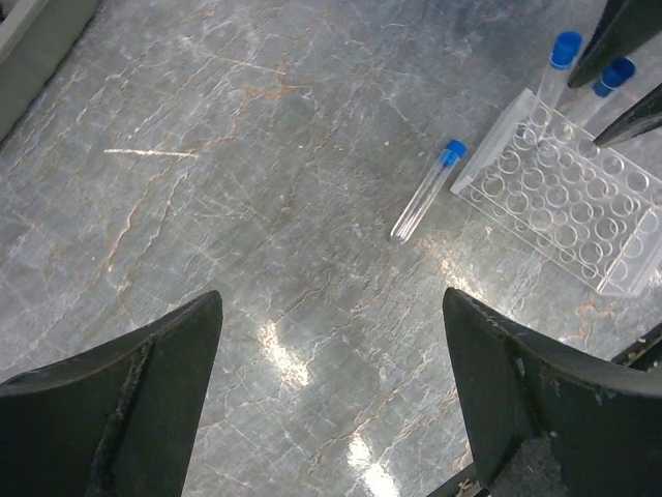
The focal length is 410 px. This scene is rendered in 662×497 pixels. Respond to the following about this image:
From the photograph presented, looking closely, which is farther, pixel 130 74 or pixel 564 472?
pixel 130 74

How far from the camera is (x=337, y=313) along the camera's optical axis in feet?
0.941

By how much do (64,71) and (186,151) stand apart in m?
0.112

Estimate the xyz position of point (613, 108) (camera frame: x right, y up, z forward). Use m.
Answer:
(0.206, 0.106, 0.299)

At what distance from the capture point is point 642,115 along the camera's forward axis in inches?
7.52

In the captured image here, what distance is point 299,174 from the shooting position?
0.295 metres

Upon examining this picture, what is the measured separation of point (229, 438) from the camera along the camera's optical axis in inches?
11.02

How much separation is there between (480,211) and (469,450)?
0.168 metres

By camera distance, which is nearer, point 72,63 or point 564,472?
point 564,472

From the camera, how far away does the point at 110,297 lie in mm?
287

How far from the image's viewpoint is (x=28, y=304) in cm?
28.7

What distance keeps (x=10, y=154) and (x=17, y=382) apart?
0.304 metres

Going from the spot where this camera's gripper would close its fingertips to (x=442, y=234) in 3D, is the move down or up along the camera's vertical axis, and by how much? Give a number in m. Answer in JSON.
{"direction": "up", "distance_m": 0.030}

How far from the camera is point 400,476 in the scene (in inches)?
10.94

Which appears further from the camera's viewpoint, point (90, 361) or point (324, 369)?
point (324, 369)

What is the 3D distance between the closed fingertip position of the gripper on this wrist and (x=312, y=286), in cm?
14.0

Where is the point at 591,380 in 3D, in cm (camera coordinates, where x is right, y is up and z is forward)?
(4.4, -2.2, 6.9)

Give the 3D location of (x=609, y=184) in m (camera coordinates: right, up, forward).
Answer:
(0.199, 0.048, 0.293)

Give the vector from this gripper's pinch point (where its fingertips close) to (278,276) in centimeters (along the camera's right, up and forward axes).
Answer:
(-4.0, 0.0, 13.9)

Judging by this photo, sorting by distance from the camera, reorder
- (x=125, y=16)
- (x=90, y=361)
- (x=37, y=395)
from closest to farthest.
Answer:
(x=37, y=395) → (x=90, y=361) → (x=125, y=16)

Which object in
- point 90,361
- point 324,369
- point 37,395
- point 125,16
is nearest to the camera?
point 37,395

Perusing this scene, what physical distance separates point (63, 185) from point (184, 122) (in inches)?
3.92

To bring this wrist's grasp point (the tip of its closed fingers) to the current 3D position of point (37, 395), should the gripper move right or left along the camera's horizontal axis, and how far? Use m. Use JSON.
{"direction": "left", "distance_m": 0.043}

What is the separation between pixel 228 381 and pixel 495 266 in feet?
0.676

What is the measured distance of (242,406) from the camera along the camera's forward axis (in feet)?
0.924

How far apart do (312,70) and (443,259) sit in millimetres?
169

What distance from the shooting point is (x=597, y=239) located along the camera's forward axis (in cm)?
28.9
